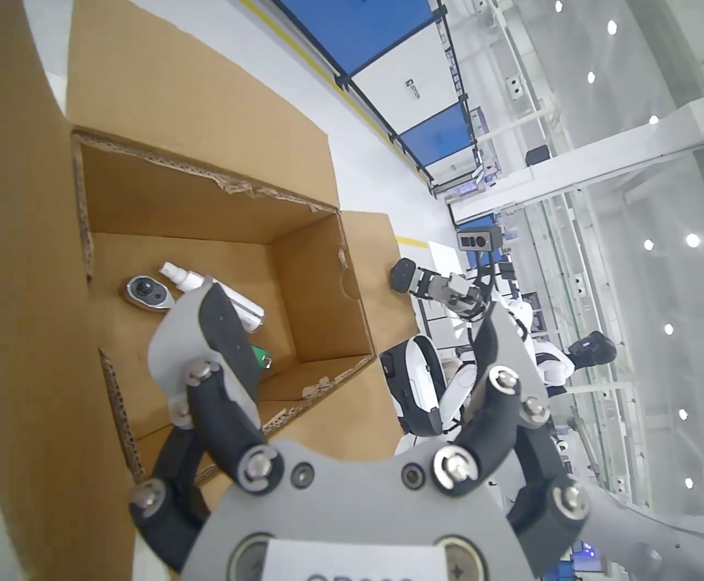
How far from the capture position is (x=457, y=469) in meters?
0.057

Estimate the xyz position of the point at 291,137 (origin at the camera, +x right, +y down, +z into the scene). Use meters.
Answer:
(-0.084, -0.191, 0.323)

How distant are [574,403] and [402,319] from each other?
8.194 metres

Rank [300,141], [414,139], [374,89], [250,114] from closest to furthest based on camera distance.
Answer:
[250,114]
[300,141]
[374,89]
[414,139]

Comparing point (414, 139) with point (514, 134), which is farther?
point (514, 134)

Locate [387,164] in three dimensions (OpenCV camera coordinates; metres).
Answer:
(0.372, -1.647, 3.425)

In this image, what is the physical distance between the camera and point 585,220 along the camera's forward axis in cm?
579.5

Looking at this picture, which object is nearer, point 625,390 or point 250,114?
point 250,114

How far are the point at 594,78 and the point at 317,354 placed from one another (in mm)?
7946

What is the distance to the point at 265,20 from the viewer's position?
1.772 m

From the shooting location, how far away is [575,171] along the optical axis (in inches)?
182.51

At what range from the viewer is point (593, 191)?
567.7 centimetres

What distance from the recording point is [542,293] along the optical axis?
21.093 feet

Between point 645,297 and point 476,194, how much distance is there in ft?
14.338

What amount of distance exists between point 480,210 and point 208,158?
255.94 inches

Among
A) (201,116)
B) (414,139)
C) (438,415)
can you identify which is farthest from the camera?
(414,139)

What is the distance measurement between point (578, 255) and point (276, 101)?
7.706 m

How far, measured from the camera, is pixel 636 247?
5365mm

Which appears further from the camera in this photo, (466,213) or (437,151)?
(466,213)

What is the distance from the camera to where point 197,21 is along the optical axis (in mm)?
1243

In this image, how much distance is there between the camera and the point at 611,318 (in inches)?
224.35

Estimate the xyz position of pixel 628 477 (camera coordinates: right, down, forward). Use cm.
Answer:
(643.6, 447.7, 550.4)

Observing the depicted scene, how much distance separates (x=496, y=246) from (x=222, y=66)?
1.338 ft
